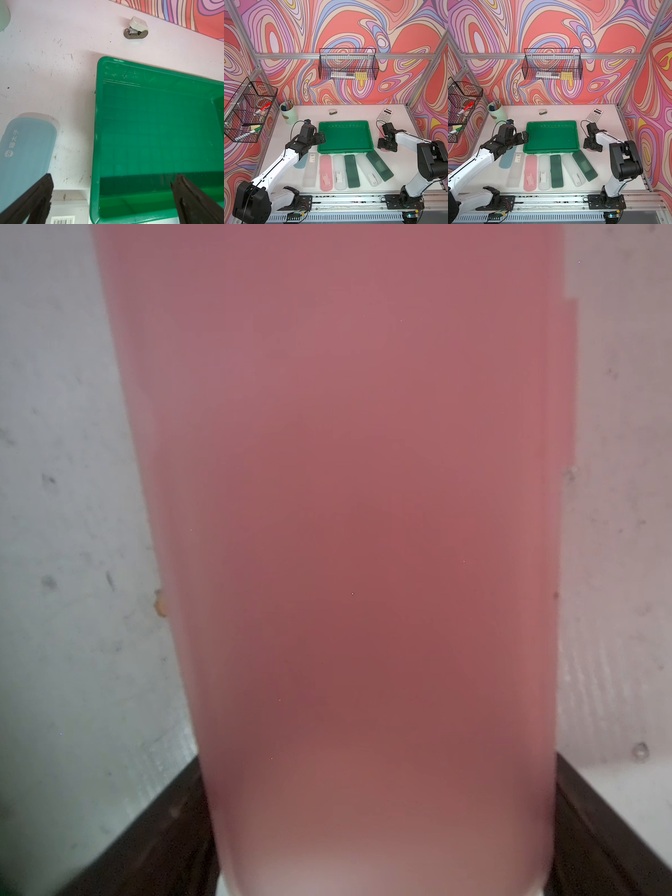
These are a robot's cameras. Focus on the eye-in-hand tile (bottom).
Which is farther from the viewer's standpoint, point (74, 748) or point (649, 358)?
point (74, 748)

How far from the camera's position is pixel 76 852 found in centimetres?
11.1

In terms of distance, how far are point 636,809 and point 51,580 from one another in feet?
0.52

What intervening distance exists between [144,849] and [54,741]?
0.05 metres

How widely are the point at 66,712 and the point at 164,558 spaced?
0.147 ft

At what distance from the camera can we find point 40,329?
84 millimetres

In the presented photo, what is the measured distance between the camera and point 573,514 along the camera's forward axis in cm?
8.1

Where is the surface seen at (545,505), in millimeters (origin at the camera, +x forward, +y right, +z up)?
(80, 48, 12)

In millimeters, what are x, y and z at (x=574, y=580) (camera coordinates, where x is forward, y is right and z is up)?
(84, 58, -5)

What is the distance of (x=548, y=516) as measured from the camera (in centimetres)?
8.0

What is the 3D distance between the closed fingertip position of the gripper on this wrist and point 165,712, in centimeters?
5.8

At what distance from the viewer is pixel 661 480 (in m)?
0.08

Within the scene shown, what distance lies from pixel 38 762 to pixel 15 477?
6.5 cm

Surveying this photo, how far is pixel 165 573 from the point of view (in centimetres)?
9.1

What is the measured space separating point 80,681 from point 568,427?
4.94 inches

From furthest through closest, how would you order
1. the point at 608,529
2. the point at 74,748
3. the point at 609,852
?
1. the point at 74,748
2. the point at 608,529
3. the point at 609,852

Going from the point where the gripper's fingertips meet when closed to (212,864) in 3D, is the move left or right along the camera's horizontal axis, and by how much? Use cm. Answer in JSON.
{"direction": "left", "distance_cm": 3.9}

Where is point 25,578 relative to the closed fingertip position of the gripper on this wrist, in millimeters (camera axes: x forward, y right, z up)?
(1, -83, 47)

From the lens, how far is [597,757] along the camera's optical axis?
9.3cm

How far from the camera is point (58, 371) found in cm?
8.5

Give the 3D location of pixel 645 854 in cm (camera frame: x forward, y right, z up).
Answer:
(5.6, 5.3, -4.7)

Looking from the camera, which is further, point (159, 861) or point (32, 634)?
point (32, 634)

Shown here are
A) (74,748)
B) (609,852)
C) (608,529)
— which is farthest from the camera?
(74,748)

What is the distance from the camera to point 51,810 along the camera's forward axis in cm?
10.8

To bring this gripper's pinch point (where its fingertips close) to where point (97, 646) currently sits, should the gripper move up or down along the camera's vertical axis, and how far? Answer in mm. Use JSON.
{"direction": "up", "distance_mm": 32}

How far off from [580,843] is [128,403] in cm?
12.3
